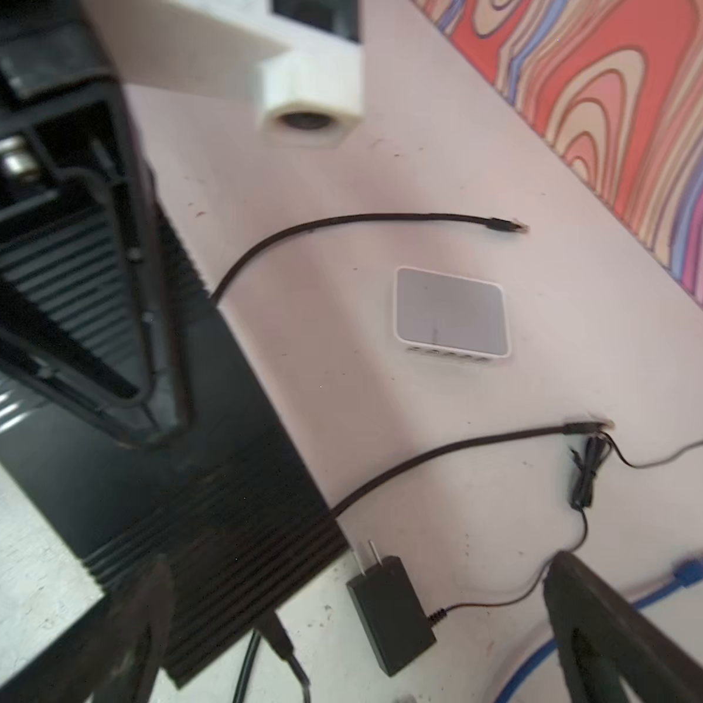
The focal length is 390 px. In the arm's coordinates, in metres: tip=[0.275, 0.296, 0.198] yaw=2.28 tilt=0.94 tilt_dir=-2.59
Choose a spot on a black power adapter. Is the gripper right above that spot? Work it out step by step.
Black power adapter: pixel (393, 616)
Going straight down, the gripper lands at: (322, 571)
Gap right in the picture: about 0.062 m
Gap up in the picture: about -0.027 m
Picture right, in the arm's axes = (cos(yaw), sin(yaw)) = (cos(2.28), sin(2.28)) = (-0.651, 0.759)
Picture up, in the arm's axes = (-sin(yaw), cos(yaw)) = (-0.759, -0.651)
Move = gap right * picture right + gap up * picture up = 0.062 * (-0.651, 0.759) + (-0.027) * (-0.759, -0.651) = (-0.020, 0.065) m
Target = tip + move = (0.275, 0.296) + (-0.020, 0.065) = (0.255, 0.361) m
Distance to move = sqrt((-0.020)^2 + 0.065^2) = 0.068 m
Lined up (within 0.02 m)? 0.068 >= 0.02, so no
